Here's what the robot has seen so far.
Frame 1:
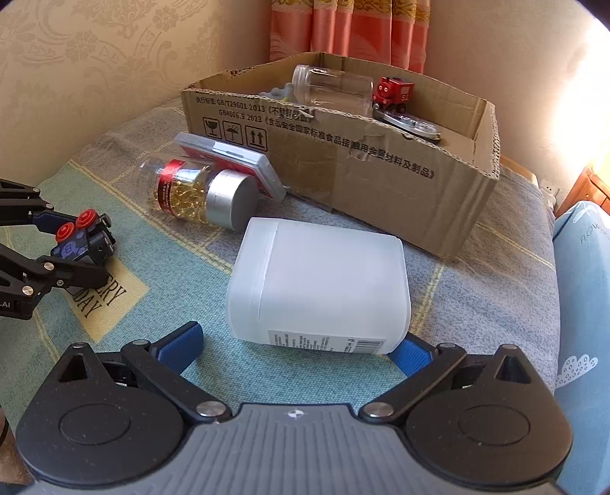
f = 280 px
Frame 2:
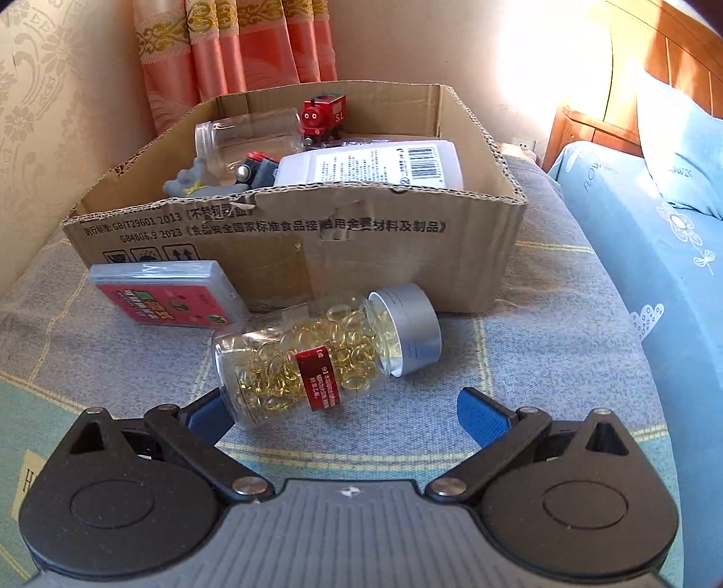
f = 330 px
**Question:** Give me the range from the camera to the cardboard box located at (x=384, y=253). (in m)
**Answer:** 0.147 m

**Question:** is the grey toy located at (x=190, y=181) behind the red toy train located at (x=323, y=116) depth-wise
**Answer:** No

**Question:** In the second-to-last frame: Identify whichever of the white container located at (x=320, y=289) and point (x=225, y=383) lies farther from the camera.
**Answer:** Point (x=225, y=383)

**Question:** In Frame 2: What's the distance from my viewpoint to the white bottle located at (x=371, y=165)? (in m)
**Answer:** 0.133 m

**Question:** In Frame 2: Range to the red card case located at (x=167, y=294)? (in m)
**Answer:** 0.152 m

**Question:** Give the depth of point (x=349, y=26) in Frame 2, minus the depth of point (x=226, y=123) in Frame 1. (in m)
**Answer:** 0.487 m

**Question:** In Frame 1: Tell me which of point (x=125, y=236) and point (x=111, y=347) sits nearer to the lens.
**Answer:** Point (x=111, y=347)

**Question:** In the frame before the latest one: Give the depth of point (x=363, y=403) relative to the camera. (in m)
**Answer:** 0.128 m

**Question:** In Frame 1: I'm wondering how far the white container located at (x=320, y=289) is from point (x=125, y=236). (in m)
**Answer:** 0.169 m

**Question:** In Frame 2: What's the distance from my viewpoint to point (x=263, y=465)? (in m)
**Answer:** 0.134 m

